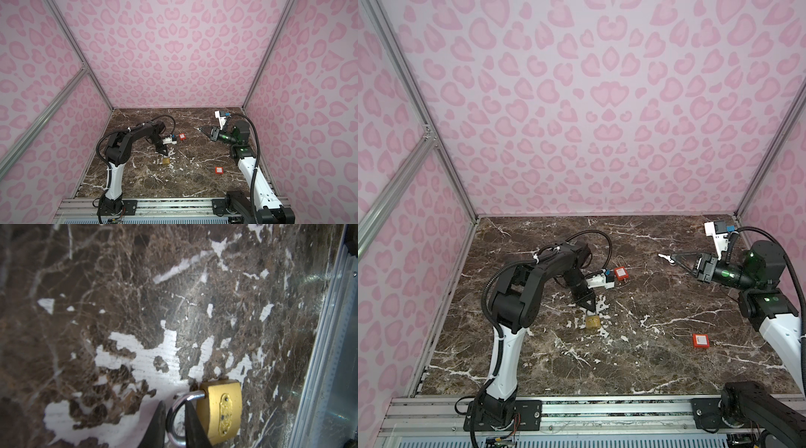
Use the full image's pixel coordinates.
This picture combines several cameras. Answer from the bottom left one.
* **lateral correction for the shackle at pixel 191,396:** right
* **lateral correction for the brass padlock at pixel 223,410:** right
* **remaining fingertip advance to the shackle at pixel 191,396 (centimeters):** 0.8
